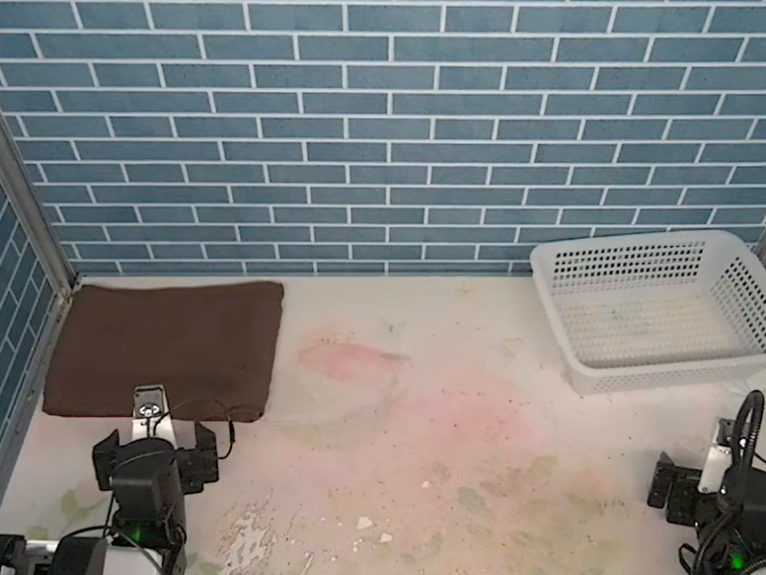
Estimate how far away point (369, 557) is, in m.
0.923
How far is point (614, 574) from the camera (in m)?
0.913
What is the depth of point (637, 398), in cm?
107.9
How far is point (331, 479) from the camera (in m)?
1.002
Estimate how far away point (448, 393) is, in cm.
108.6
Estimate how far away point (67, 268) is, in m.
1.242
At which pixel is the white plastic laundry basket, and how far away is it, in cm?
(624, 311), 118.8 cm
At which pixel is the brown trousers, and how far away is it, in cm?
(213, 350), 111.9 cm
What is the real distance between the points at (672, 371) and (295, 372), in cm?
54.9
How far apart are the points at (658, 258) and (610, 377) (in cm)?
27.5
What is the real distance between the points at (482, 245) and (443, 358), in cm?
22.5
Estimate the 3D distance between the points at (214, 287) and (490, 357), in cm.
46.1
